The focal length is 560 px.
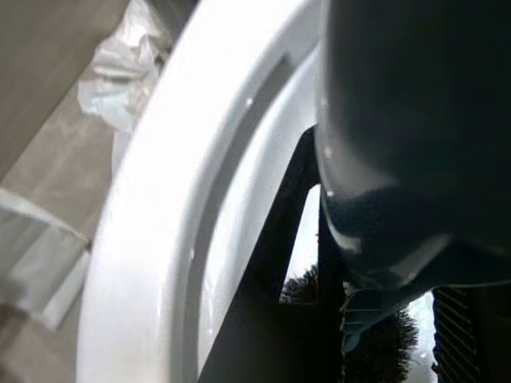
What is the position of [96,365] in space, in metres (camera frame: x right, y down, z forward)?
(-0.074, 0.082, 0.280)

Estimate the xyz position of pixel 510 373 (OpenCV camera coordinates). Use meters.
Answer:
(0.034, 0.024, 0.072)

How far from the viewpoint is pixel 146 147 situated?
29.5cm

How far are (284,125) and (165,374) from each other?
0.167 m

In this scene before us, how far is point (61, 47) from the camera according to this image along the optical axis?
73.0 centimetres

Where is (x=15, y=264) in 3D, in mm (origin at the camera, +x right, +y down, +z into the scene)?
(-264, 80, 667)

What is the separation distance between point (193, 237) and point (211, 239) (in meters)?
0.040

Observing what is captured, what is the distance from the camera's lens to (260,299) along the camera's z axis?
3.36 inches

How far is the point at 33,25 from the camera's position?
67.3 cm

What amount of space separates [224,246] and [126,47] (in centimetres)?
48.7

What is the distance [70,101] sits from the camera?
0.788m

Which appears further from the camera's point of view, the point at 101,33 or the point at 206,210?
the point at 101,33

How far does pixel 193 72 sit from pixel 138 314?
0.411 feet

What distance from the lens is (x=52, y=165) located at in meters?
0.775

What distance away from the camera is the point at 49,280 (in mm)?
706

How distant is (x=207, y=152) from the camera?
0.292 meters

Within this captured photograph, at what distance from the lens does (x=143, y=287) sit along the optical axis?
0.931 ft

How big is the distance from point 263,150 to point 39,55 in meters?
0.462

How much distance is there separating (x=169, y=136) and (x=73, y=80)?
54.1 centimetres

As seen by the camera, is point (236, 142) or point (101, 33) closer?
point (236, 142)
